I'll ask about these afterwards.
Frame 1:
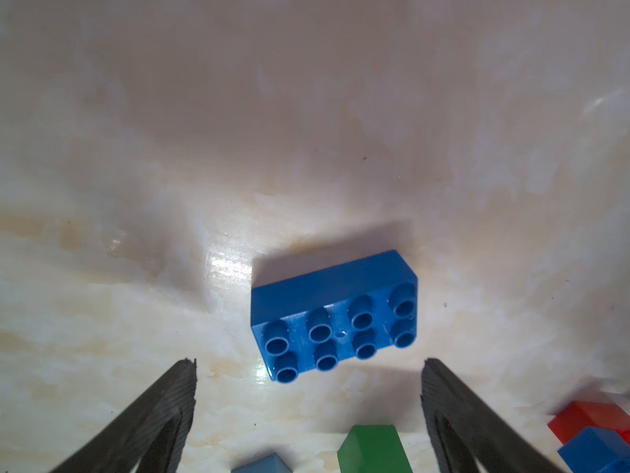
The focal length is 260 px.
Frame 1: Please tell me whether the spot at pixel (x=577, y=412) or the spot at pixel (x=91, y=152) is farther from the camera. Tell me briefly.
The spot at pixel (x=577, y=412) is further away.
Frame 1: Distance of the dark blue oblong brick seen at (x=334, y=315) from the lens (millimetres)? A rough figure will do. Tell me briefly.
Depth: 100mm.
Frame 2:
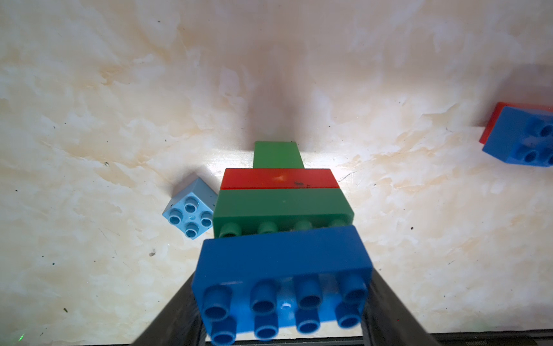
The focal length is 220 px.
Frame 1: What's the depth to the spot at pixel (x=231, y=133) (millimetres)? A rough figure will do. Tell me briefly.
I'd estimate 81mm.
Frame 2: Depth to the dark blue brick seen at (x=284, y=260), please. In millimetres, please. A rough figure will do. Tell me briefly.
About 81mm from the camera.
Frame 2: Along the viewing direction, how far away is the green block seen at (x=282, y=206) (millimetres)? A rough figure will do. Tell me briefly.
Roughly 102mm from the viewpoint.
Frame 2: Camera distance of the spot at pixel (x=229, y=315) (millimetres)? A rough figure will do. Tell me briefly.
Approximately 81mm.
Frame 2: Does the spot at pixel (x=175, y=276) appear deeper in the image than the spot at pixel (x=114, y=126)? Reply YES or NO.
YES.
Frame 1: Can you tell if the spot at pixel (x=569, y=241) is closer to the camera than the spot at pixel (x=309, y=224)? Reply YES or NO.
NO.
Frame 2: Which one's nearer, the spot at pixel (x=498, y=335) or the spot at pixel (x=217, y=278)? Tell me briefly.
The spot at pixel (x=217, y=278) is the nearer one.
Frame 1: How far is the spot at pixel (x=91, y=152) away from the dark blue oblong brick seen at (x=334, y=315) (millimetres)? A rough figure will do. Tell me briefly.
They're about 93mm apart.
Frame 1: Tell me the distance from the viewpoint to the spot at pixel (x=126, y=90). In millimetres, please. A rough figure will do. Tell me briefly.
It's roughly 70mm from the lens.
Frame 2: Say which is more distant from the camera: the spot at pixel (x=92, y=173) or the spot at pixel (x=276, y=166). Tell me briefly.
The spot at pixel (x=92, y=173) sits farther back.
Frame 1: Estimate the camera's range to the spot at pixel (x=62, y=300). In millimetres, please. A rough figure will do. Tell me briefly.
The camera is 94mm from the spot at pixel (x=62, y=300).
